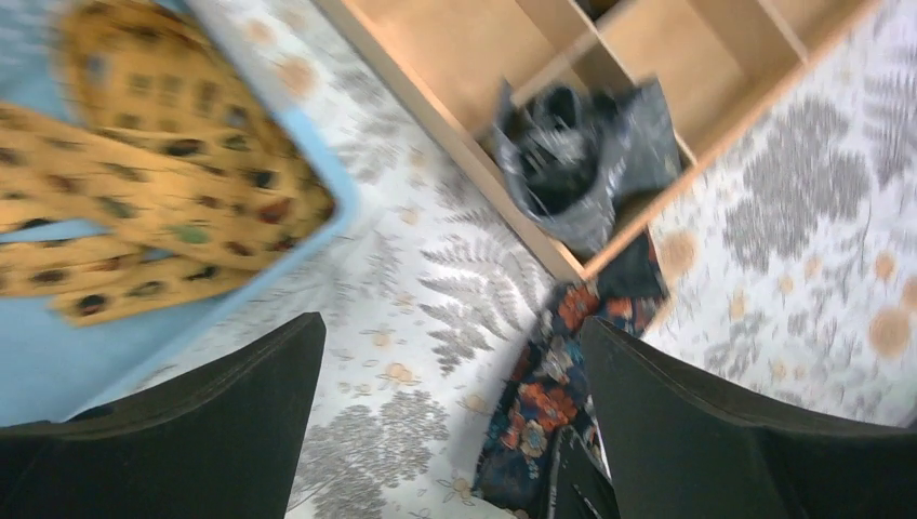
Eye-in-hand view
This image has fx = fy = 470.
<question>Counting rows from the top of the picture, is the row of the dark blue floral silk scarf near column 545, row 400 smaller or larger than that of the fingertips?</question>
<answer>larger</answer>
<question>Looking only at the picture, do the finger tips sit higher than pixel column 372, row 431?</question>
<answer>yes</answer>
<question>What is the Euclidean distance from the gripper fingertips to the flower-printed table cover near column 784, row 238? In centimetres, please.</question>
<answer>33.7 centimeters</answer>
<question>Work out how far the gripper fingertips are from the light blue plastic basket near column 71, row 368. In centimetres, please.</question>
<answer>28.6 centimeters</answer>
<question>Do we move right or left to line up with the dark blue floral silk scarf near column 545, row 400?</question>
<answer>right</answer>
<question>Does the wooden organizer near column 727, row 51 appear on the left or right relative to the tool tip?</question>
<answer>right</answer>
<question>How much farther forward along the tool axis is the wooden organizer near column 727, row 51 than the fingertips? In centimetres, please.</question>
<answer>26.6 centimeters</answer>
